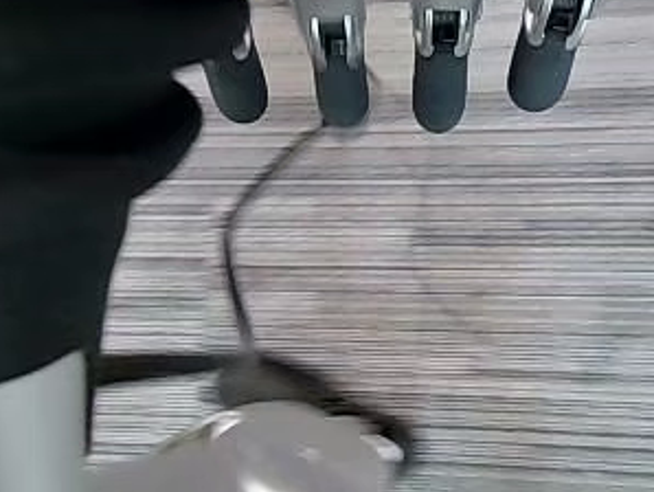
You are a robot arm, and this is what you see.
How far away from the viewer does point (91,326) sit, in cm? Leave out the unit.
6.5

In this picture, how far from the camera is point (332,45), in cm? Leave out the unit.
16.3

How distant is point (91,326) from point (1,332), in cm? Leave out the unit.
0.9

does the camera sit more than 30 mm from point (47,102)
yes

